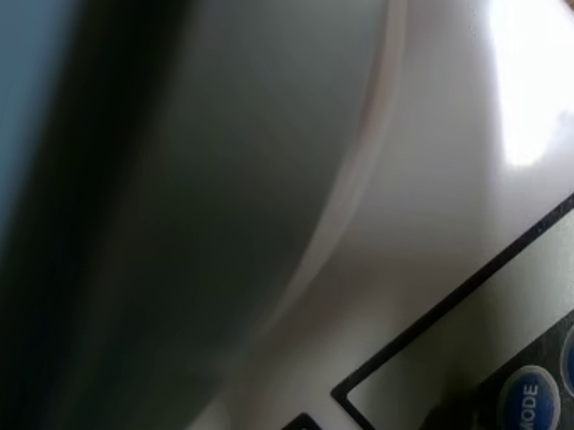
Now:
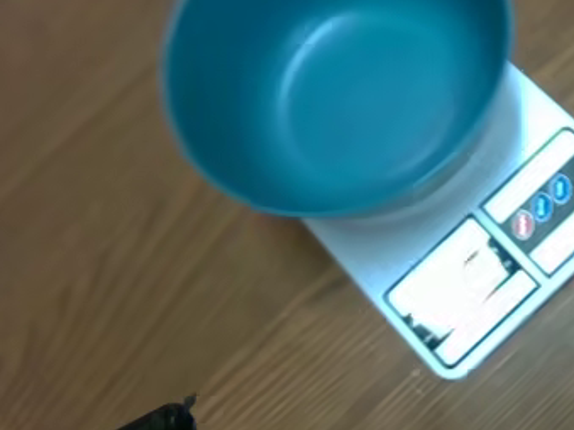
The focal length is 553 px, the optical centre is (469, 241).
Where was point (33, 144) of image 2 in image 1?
out of view
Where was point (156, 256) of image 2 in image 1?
out of view
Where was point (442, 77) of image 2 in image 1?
out of view
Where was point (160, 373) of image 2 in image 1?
out of view
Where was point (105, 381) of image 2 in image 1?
out of view
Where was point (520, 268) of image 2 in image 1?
out of view
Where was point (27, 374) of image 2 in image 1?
out of view
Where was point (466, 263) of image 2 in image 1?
out of view
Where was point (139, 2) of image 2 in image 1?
out of view
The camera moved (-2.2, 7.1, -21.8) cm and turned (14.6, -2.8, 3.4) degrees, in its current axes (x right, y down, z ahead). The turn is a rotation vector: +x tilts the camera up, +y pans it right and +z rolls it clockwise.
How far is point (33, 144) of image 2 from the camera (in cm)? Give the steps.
Match in image 1: out of view, so can't triangulate
Estimated depth ≈ 38.5 cm
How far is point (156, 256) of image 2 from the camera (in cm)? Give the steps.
Match in image 1: out of view, so can't triangulate
Estimated depth ≈ 35.2 cm
